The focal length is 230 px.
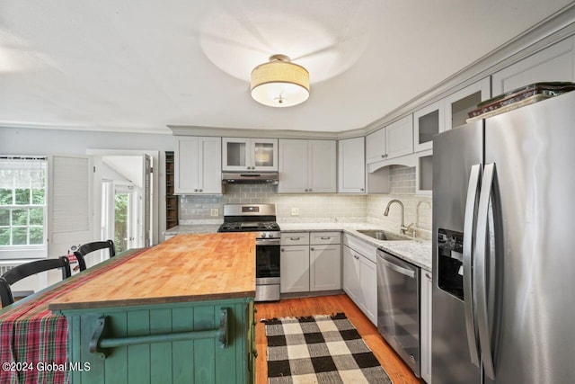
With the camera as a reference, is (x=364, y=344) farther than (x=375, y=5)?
Yes

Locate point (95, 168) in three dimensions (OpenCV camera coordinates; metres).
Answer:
(-2.81, -0.34, 3.36)

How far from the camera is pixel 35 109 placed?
263cm

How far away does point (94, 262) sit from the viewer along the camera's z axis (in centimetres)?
344

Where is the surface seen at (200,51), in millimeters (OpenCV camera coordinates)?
(-568, -918, 1505)

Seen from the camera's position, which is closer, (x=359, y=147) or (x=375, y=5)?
(x=375, y=5)

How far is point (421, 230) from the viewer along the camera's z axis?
8.45ft

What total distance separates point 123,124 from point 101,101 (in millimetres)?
925

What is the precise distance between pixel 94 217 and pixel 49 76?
6.89 ft

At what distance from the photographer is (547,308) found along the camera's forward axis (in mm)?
843

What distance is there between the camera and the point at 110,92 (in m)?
2.17

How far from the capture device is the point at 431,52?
1.52 meters

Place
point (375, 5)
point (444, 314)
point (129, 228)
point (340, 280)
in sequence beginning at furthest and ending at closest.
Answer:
point (129, 228), point (340, 280), point (444, 314), point (375, 5)

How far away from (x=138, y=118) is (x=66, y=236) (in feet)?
6.18

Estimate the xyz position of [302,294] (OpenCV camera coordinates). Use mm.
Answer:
(206, 1421, 3188)

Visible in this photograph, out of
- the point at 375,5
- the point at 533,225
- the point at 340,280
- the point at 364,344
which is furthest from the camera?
the point at 340,280

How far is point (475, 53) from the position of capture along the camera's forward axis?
1515mm

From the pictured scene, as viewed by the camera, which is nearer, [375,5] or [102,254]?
[375,5]

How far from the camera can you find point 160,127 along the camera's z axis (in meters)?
3.35

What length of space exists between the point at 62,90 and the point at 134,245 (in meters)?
3.54

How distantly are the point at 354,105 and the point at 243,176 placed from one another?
5.73 ft

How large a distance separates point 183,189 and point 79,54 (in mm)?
1945

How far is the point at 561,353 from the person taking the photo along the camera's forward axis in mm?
806
